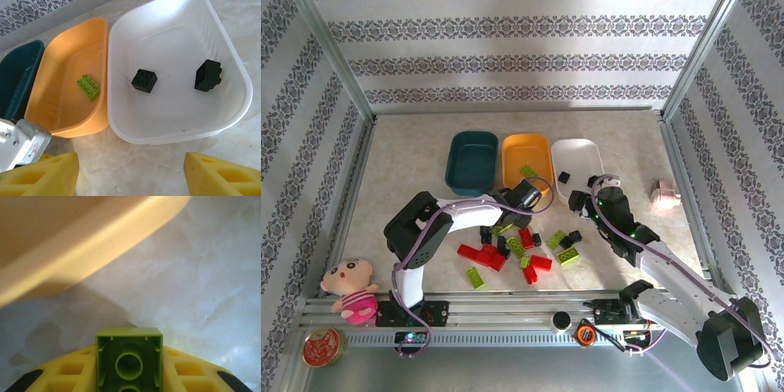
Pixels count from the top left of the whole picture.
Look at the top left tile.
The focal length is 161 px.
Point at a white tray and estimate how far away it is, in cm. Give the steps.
Location: (230, 69)
Edges: (108, 72), (246, 72)
Span in pixels = 246 - 108 = 138 px
Real span: about 17.2 cm
Distance = focal length * real span / span in pixels = 161 * 17.2 / 138 = 20.1 cm
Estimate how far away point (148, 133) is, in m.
0.242
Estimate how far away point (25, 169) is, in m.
0.070
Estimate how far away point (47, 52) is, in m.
0.357
